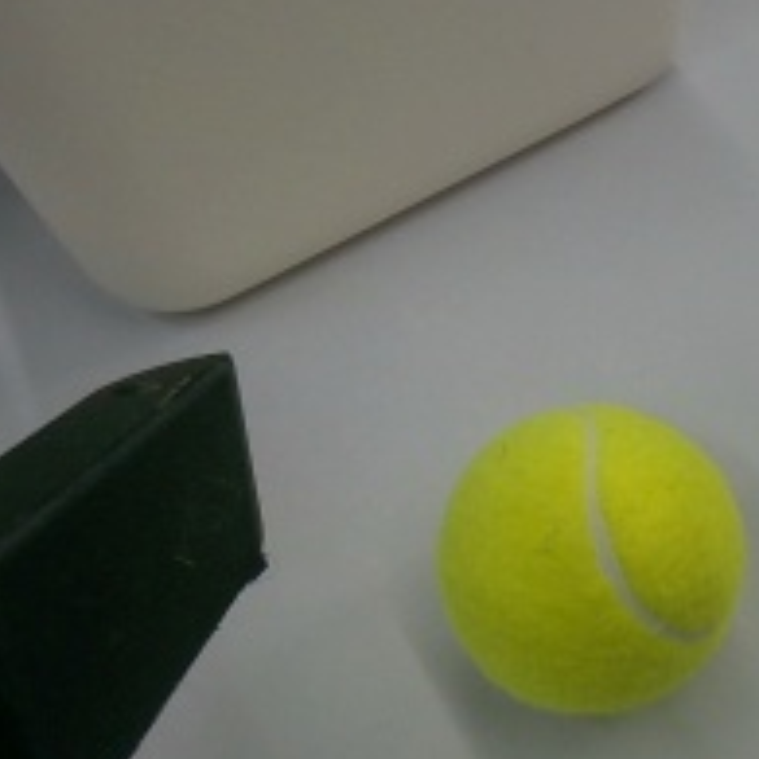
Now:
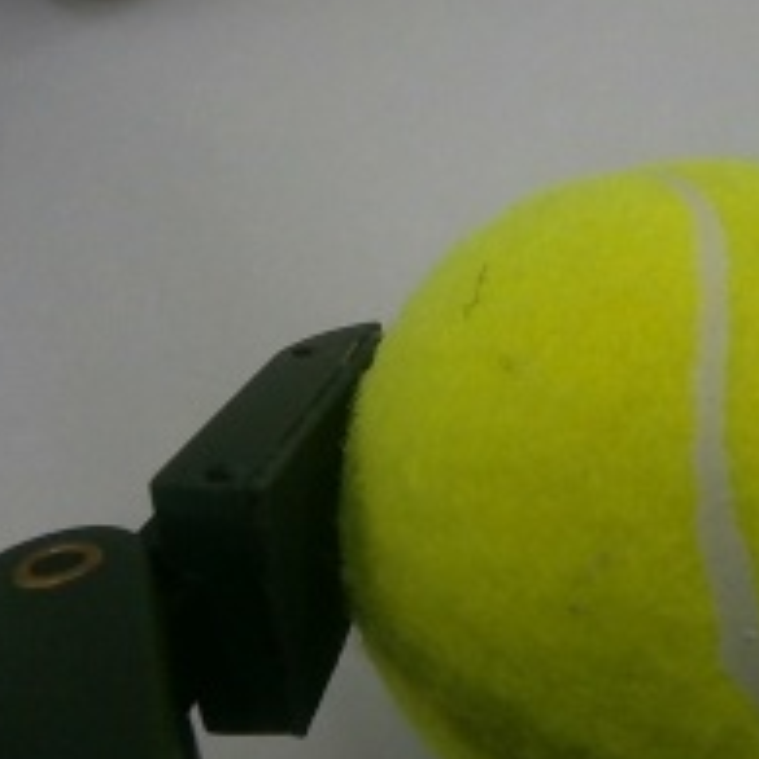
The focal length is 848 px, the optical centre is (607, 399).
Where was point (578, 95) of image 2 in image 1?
[500, 351]
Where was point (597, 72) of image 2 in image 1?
[511, 338]
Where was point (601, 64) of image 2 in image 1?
[513, 333]
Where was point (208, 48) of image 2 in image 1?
[264, 338]
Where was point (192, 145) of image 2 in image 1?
[257, 395]
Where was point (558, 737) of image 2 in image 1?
[516, 613]
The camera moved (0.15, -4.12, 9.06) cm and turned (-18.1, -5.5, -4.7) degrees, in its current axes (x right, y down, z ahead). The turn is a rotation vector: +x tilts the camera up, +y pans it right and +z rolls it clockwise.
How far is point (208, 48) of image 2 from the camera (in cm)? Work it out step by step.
In image 1: (264, 338)
Lens distortion: small
Corrected for the turn = (264, 338) rotated by (18.1, 5.5, 4.7) degrees = (350, 33)
Disparity in x = 350 - 208 = 142 px
Pixels from centre = 350 - 607 = -257 px
Depth = (focal length * move right - pixels from centre * move ahead) / disparity = (848 * 0.15 - (-257) * 9.06) / 142 = (127.2 - (-2328.42)) / 142 = 2455.62 / 142 = 17.3 cm
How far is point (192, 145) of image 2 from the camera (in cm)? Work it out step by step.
In image 1: (257, 395)
Lens distortion: small
Corrected for the turn = (257, 395) rotated by (18.1, 5.5, 4.7) degrees = (345, 96)
Disparity in x = 345 - 192 = 153 px
Pixels from centre = 345 - 607 = -262 px
Depth = (focal length * move right - pixels from centre * move ahead) / disparity = (848 * 0.15 - (-262) * 9.06) / 153 = (127.2 - (-2373.72)) / 153 = 2500.92 / 153 = 16.3 cm
